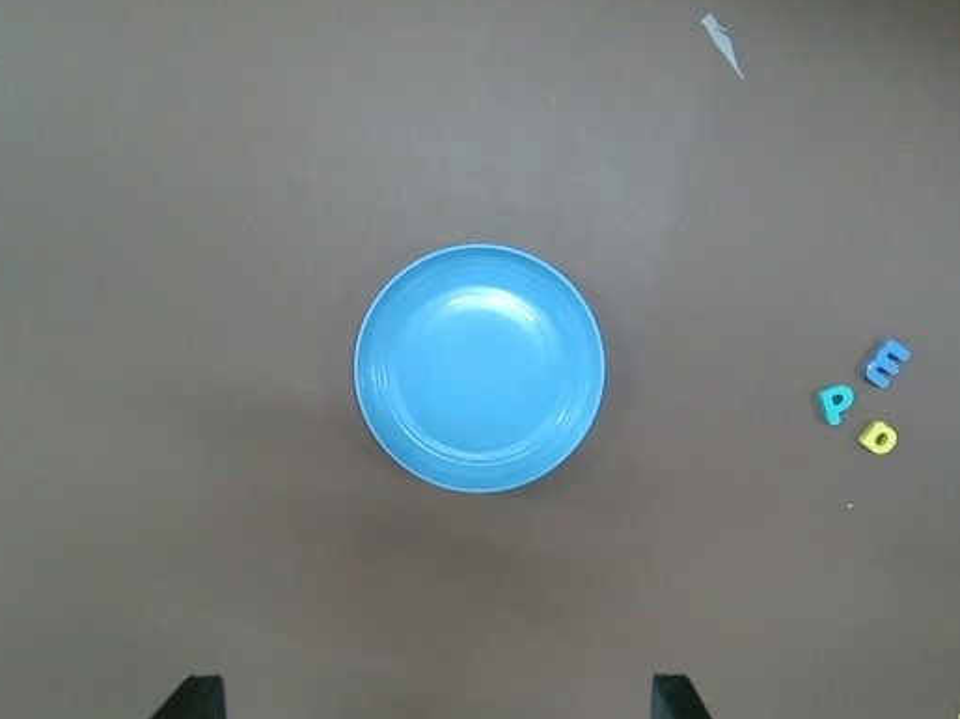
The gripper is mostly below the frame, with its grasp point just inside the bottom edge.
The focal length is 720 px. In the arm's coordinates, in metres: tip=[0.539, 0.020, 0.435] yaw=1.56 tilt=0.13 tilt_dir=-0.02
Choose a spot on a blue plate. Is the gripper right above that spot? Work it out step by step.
Blue plate: pixel (478, 343)
Going straight down, the gripper lands at: (474, 379)
Offset right in the image ≈ 0.004 m
Offset up in the image ≈ 0.029 m
Image right, in the arm's axes = (cos(yaw), sin(yaw)) = (cos(1.56), sin(1.56)) = (0.011, 1.000)
Image up, in the arm's axes = (-sin(yaw), cos(yaw)) = (-1.000, 0.011)
Move = offset right × image right + offset up × image up = 0.004 × (0.011, 1.000) + 0.029 × (-1.000, 0.011) = (-0.029, 0.004) m
New position = tip + move = (0.539, 0.020) + (-0.029, 0.004) = (0.510, 0.024) m
Length of the move = √((-0.029)² + 0.004²) = 0.029 m
Lined up (within 0.02 m)? 0.029 ≥ 0.02, so no
